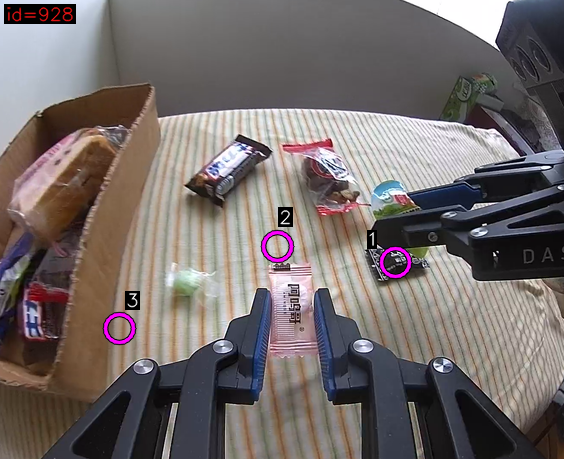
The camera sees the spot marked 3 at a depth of 137 mm.
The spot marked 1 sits 182 mm from the camera.
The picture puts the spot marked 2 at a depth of 188 mm.
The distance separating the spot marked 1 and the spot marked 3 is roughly 198 mm.
